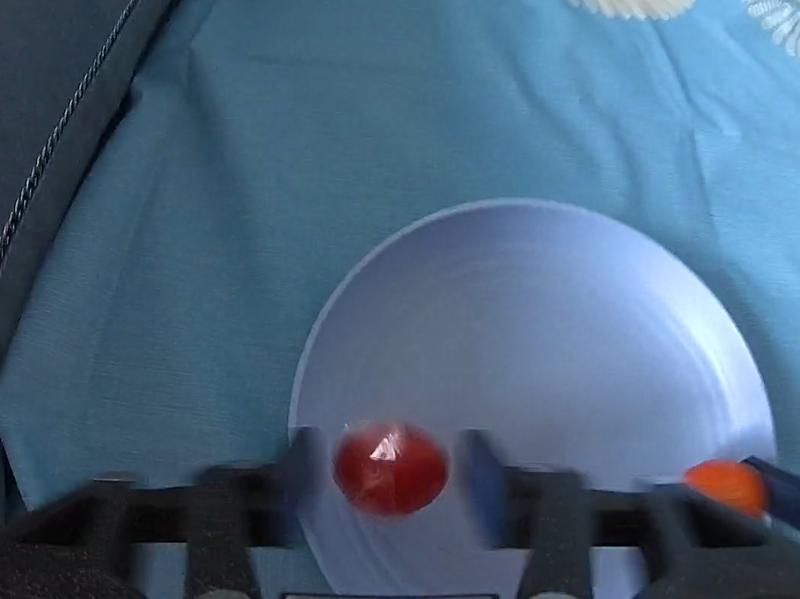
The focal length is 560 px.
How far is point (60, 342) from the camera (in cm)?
19.9
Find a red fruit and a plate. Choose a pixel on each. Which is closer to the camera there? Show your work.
Red fruit: at (389, 470), depth ≈ 13.8 cm
Plate: at (549, 328), depth ≈ 23.0 cm
Depths: 13.8 < 23.0
Answer: red fruit
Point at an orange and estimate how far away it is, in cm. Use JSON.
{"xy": [725, 481], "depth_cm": 16.1}
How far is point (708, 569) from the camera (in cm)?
6.1
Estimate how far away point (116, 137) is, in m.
0.256
